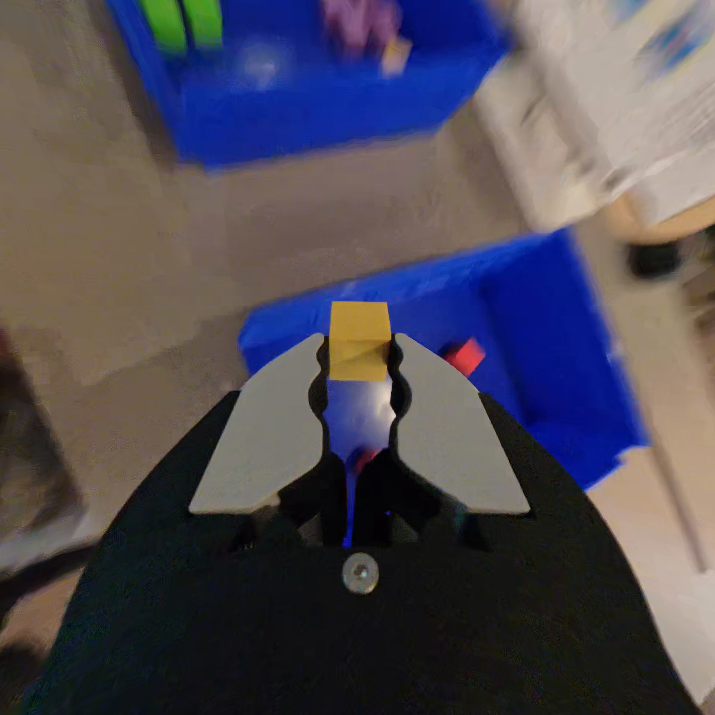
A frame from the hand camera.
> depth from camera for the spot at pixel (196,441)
7.8 cm.
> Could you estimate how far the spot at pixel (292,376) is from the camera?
10.1 cm.
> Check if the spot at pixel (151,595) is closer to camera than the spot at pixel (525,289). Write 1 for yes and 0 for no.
1
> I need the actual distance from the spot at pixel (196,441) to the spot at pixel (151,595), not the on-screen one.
3.3 cm.
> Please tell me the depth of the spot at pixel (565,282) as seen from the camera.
28.6 cm.
